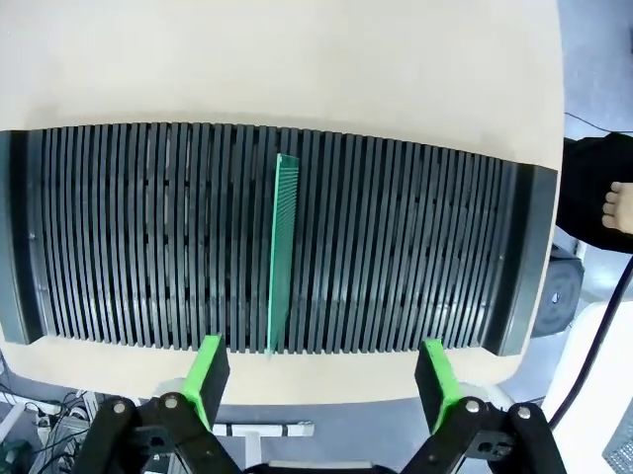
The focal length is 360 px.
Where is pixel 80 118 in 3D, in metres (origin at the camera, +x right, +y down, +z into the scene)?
(-0.193, -0.106, 0.232)

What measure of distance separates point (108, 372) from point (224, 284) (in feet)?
0.518

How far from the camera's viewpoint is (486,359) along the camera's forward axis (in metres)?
0.350

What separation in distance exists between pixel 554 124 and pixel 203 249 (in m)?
0.360

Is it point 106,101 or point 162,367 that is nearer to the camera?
point 106,101

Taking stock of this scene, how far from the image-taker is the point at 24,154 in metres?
0.202

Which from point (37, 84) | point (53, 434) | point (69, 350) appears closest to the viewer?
point (37, 84)

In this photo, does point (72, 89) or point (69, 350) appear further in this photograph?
point (69, 350)

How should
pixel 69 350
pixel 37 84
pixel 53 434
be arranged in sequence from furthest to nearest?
pixel 53 434, pixel 69 350, pixel 37 84

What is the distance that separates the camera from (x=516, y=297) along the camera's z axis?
28.0cm

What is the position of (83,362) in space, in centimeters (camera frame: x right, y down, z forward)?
(-22.3, 11.2, 27.7)

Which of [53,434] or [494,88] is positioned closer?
[494,88]

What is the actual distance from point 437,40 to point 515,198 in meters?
0.156

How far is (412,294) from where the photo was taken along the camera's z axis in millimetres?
288

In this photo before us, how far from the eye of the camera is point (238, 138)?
0.238 m

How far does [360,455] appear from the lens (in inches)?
59.75

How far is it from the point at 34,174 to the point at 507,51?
1.424ft

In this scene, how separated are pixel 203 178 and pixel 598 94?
1893mm

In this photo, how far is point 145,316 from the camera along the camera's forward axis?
259 mm

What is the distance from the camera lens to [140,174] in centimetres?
23.1

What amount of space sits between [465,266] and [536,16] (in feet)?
0.929

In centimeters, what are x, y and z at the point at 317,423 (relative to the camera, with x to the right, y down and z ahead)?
(1.0, 77.7, 142.6)

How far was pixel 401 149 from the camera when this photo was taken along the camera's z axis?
258 millimetres
